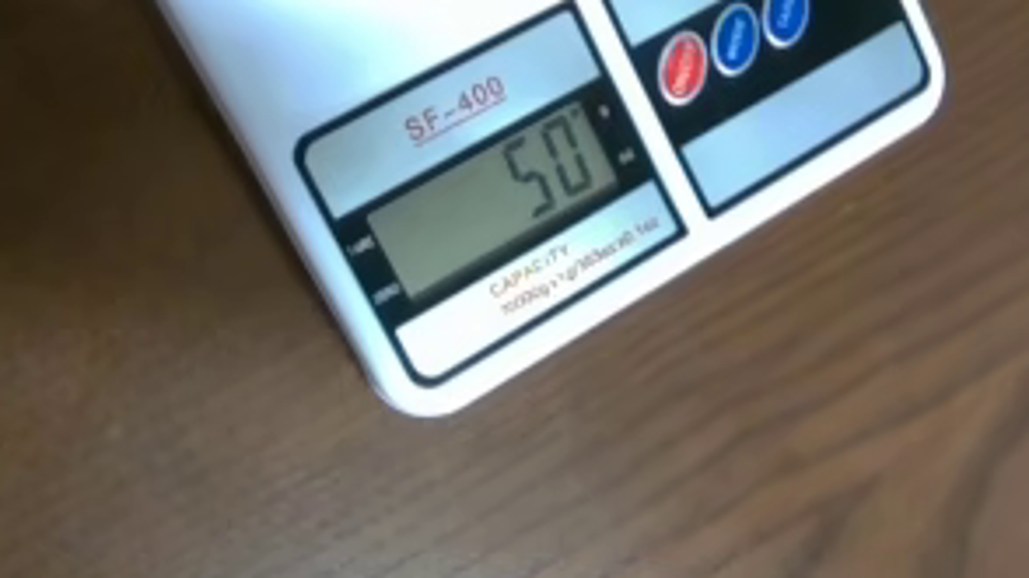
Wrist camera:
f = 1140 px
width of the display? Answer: I'd estimate 1.9 centimeters.
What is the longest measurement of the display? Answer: Estimated 5.0 centimeters.
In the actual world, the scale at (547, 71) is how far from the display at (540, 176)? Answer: Straight line: 2.2 centimeters.
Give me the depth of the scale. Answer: That's 23.2 centimeters.
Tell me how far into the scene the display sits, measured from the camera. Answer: I'd say 23.1 centimeters.
